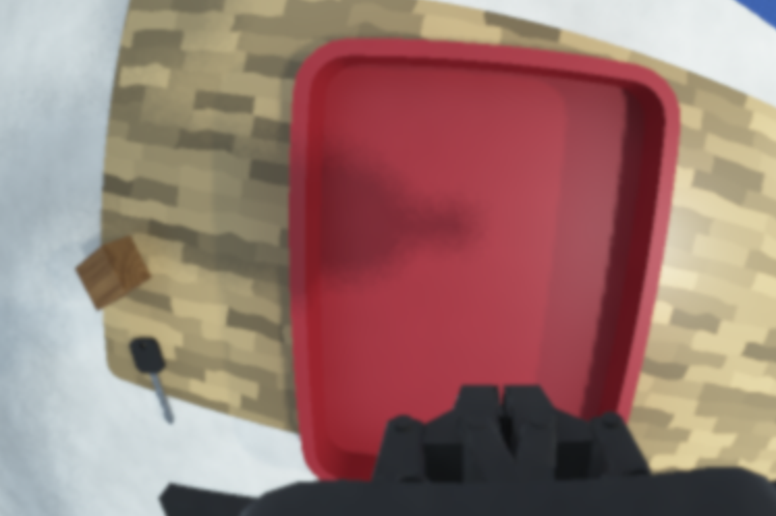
> how much sideways and how much vertical for the gripper to target the block at x=113, y=272
In cm, please. Use signs: + is left and down.
(+17.4, -1.4)
> I want to touch the tray at x=469, y=233. How should I move, in my own frame (cm)? Count left and down and forward as positive.
(+0.6, -2.6, +9.9)
> Does the TCP fall short of the key at x=152, y=365 after 18 cm along its heading?
no
> Based on the hand-eye camera, up or down to aim at the spot at pixel x=88, y=19?
up
> Find the distance between the block at x=113, y=272 and the camera. In cm, please.
18.9
